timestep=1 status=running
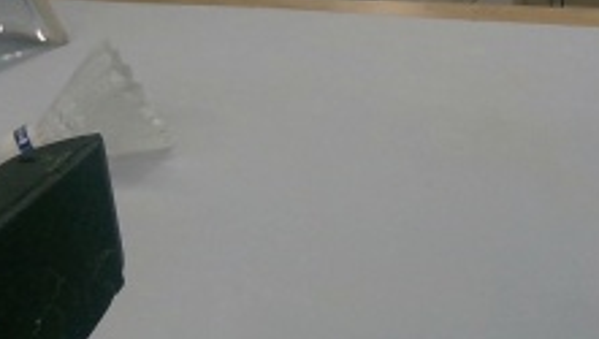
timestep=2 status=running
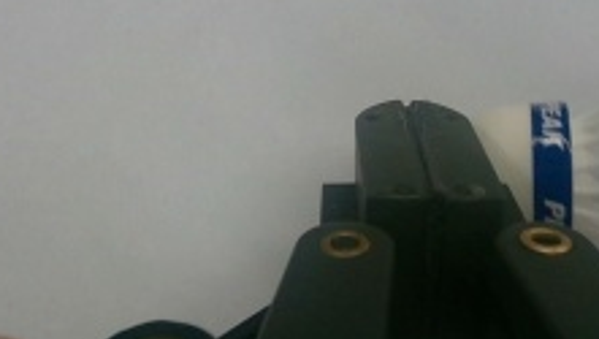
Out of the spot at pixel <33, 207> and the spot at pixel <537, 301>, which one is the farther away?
The spot at pixel <33, 207>.
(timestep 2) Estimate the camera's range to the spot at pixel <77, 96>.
Roughly 13.5 cm.
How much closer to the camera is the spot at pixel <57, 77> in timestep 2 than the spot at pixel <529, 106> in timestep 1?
17.0 cm.
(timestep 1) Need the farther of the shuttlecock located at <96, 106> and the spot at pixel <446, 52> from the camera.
The spot at pixel <446, 52>.
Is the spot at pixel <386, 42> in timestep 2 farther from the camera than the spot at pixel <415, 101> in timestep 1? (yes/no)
No.
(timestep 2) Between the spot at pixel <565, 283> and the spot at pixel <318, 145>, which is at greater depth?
The spot at pixel <318, 145>.
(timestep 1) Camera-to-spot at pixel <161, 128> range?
Roughly 34.5 cm.
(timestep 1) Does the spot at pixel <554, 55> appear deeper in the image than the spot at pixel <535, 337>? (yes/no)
Yes.
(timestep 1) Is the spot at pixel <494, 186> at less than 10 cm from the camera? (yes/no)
No.
